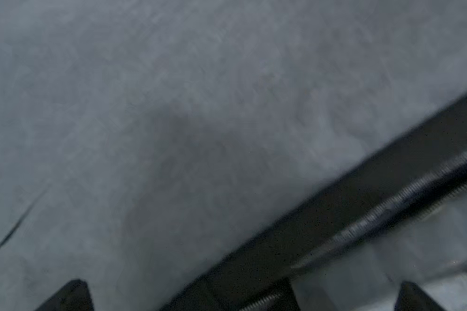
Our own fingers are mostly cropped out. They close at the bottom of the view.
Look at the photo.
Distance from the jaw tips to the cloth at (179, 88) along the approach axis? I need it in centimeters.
8 centimetres

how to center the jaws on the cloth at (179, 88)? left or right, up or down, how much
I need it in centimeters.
3 centimetres left and 3 centimetres up

